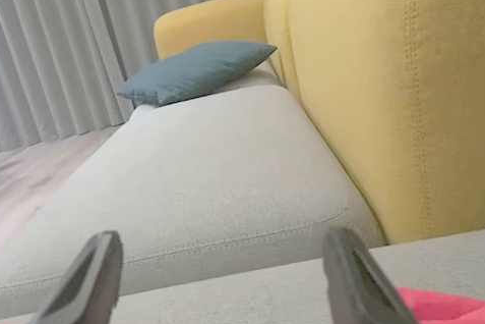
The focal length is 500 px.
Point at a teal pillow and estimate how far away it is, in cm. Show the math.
Position in the image: (218, 61)
Edges: (129, 99), (266, 43)
Apparent size = √((266 - 129)² + (99 - 43)²) = 148 px
Real size ≈ 52.3 cm
Depth = focal length · real size / apparent size = 500 · 52.3 / 148 = 176.7 cm
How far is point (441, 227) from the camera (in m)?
0.542
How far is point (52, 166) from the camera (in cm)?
298.9
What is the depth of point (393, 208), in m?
0.599
